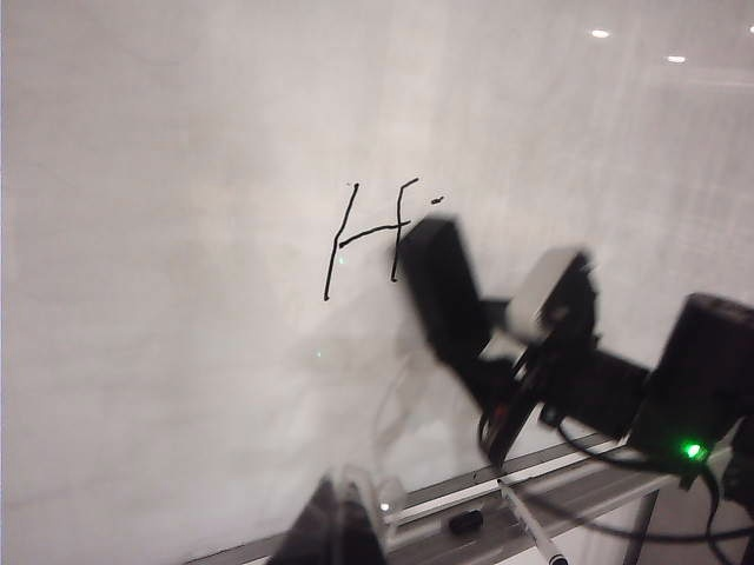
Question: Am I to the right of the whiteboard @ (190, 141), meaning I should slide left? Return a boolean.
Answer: True

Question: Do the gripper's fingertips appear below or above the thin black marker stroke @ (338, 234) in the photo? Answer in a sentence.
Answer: In the photo, the gripper's fingertips are below the thin black marker stroke @ (338, 234).

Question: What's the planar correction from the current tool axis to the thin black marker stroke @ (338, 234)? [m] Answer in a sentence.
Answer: In the end effector's frame, pointing the fingers straight at the thin black marker stroke @ (338, 234) calls for a shift of 0.028 metres left and 0.074 metres down.

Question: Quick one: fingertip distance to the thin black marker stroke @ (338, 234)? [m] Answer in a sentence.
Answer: The thin black marker stroke @ (338, 234) lies roughly 0.296 metres from the fingertips.

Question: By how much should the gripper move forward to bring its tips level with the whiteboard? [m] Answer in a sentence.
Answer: The whiteboard lies ahead of the gripper tips, along the gripper axis, by 0.241 metres.

